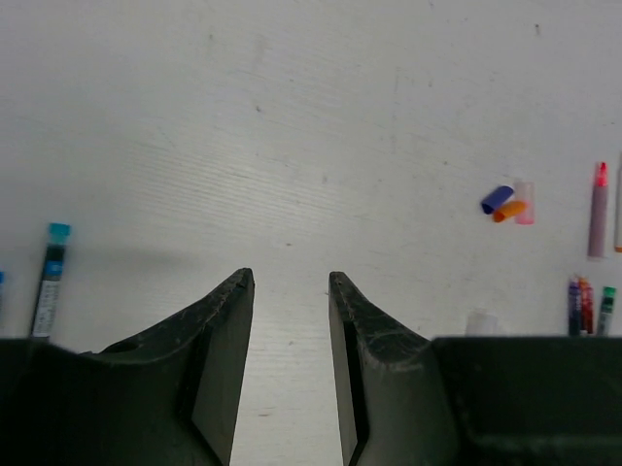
Q1. What's the front-to-back distance from the cyan-tipped pen at pixel <49, 277> to the pinkish cap at pixel <525, 216>, relative to the camera?
A1. Around 15.4 centimeters.

Q2. Range to the red-tipped pen at pixel <598, 208>?
A2. Around 39.9 centimeters.

Q3. Answer this for the image: point <188, 41> closer to the camera than point <300, 377>?
A3. Yes.

Q4. What distance separates point <239, 286> from the camera?
A4. Around 12.4 centimeters.

Q5. Can you tell me which is farther away, point <499, 247> or point <253, 109>?
A5. Point <499, 247>.

Q6. Quick one: depth of point <512, 320>?
A6. Around 36.5 centimeters.

Q7. How far is point <486, 142> from me, looking through this camera?
A7. Around 32.8 centimeters.

Q8. How far off is point <300, 377> from the red-tipped pen at pixel <598, 208>?
A8. Around 36.2 centimeters.

